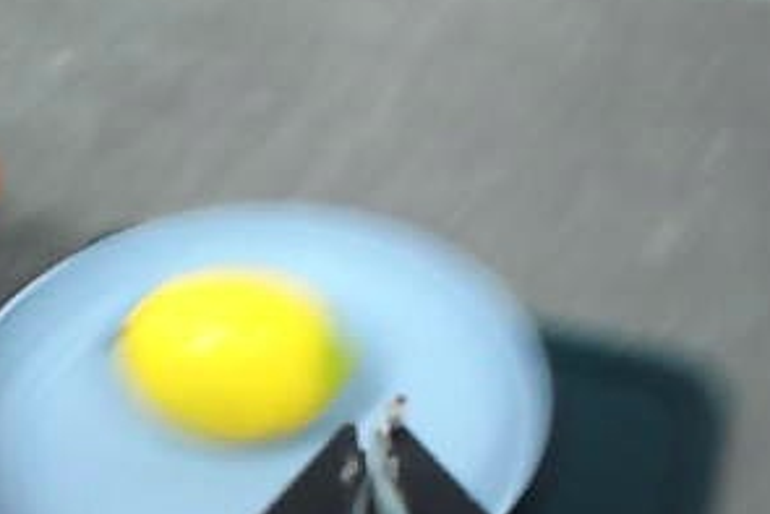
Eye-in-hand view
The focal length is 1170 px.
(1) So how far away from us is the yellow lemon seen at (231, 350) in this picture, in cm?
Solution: It's roughly 37.1 centimetres from the lens.
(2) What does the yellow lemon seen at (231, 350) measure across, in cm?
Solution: roughly 7.4 centimetres
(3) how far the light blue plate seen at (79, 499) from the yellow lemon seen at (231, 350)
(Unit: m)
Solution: Around 0.069 metres, point to point.
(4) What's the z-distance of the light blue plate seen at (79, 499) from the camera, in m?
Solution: Maybe 0.378 metres.
